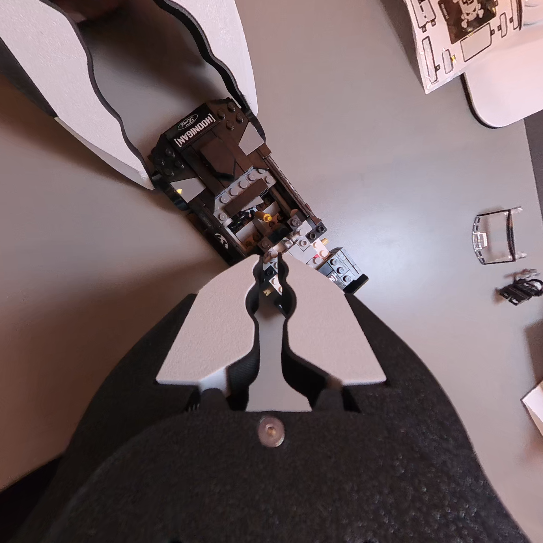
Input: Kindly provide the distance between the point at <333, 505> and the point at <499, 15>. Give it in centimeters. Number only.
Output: 34.4
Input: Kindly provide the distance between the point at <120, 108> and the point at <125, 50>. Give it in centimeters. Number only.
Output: 3.8
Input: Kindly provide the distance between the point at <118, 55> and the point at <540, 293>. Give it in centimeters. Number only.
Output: 39.7
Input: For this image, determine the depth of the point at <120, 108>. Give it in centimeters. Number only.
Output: 15.6
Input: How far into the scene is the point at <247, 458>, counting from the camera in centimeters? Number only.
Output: 4.5
